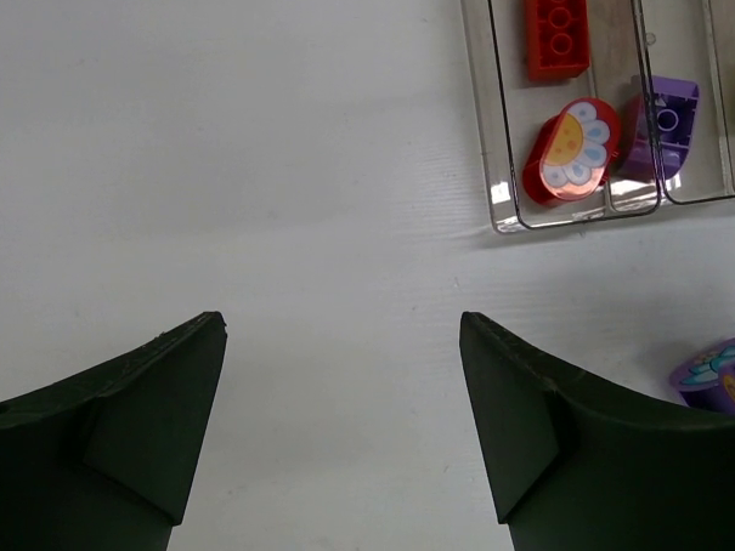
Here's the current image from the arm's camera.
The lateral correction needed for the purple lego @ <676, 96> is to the right.
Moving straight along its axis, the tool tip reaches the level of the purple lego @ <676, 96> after 18 cm.
